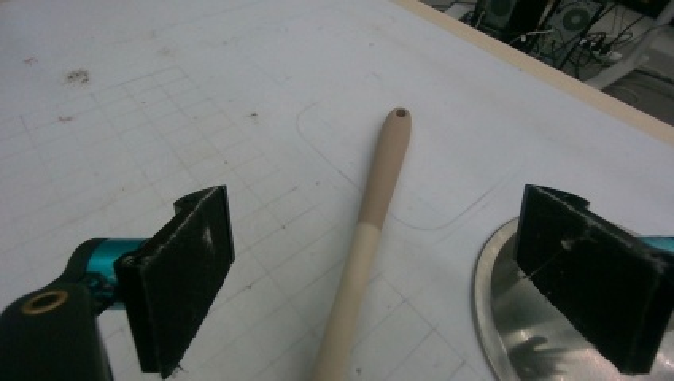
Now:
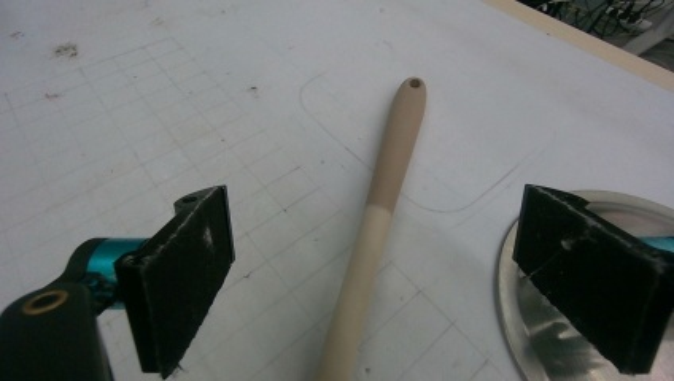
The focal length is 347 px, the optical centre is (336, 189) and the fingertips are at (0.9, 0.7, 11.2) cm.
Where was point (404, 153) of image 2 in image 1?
[391, 176]
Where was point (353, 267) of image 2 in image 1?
[346, 278]
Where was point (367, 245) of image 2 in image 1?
[359, 258]
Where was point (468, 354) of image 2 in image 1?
[447, 356]
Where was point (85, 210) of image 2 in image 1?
[98, 225]
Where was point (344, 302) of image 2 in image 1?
[339, 308]
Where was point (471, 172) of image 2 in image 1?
[451, 193]
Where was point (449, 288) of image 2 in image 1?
[431, 297]
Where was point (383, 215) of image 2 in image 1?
[373, 231]
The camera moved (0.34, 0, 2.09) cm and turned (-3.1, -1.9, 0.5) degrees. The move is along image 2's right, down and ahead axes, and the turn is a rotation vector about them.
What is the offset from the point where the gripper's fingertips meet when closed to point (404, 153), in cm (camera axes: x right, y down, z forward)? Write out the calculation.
Match in image 1: (391, 176)
Lens distortion: small
With the camera's turn undone = (391, 176) rotated by (3.1, 1.9, -0.5) degrees = (403, 156)
Shift in y = 156 - 153 = 3 px, too small to triangulate
Depth by eye ≈ 19.6 cm
Right of the camera = (x - centre x) · depth / focal length = (404 - 336) · 19.6 / 347 = 3.8 cm
Down from the camera = (y - centre y) · depth / focal length = (153 - 189) · 19.6 / 347 = -2.0 cm
Offset = (right, down, depth) - fingertips = (3.8, -2.0, 19.6) - (0.9, 0.7, 11.2) = (2.9, -2.7, 8.4) cm
Between the fingers? no
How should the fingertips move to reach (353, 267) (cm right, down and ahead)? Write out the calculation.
Match in image 1: (346, 278)
Lens distortion: small
With the camera's turn undone = (346, 278) rotated by (3.1, 1.9, -0.5) degrees = (358, 258)
Shift in y = 258 - 267 = -9 px, too small to triangulate
Depth by eye ≈ 15.5 cm
Right of the camera = (x - centre x) · depth / focal length = (353 - 336) · 15.5 / 347 = 0.8 cm
Down from the camera = (y - centre y) · depth / focal length = (267 - 189) · 15.5 / 347 = 3.5 cm
Offset = (right, down, depth) - fingertips = (0.8, 3.5, 15.5) - (0.9, 0.7, 11.2) = (-0.1, 2.8, 4.3) cm
Between the fingers? no
